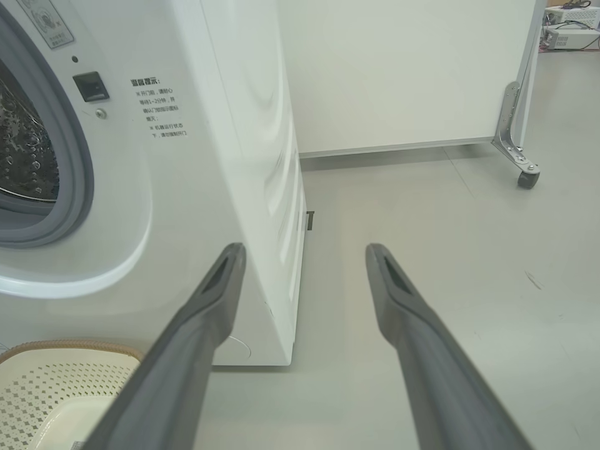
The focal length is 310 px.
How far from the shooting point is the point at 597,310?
531 mm

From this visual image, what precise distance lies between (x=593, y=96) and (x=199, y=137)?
181.7 cm

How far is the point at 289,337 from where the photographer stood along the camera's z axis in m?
0.506

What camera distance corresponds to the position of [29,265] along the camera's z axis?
1.276 ft

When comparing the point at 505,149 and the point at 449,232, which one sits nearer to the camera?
the point at 449,232

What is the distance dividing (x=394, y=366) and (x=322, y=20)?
856 mm

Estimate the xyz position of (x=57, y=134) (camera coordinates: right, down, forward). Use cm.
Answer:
(-22.0, -8.2, 27.4)

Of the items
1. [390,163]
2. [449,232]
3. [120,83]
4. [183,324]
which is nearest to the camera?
[183,324]

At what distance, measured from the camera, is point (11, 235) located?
1.178ft

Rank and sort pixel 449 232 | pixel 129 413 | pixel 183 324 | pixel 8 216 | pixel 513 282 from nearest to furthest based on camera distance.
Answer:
1. pixel 129 413
2. pixel 183 324
3. pixel 8 216
4. pixel 513 282
5. pixel 449 232

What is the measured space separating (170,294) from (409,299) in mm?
362

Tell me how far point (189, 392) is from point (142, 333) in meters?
0.462

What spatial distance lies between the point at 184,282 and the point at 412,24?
87.9 centimetres

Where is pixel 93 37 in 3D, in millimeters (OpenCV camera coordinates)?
(-145, -131, 216)

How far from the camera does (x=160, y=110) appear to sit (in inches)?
9.54

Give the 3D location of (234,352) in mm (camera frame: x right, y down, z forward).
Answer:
(-106, 205, 474)

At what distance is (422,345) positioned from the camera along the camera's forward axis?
71 millimetres

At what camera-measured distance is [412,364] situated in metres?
0.071

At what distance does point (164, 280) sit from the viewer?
366 mm

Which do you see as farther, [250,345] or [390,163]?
[390,163]

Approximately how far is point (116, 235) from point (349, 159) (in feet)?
3.163

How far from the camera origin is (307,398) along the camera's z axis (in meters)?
0.478

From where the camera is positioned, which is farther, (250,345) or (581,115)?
(581,115)
